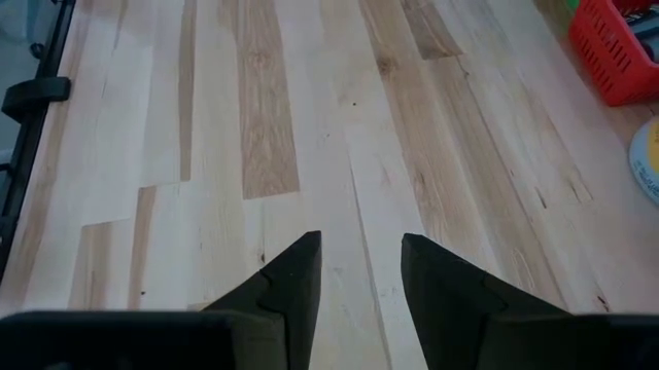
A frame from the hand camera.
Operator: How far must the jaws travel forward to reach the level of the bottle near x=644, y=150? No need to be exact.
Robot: ~6 inches
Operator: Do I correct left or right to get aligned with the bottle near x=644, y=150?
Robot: right
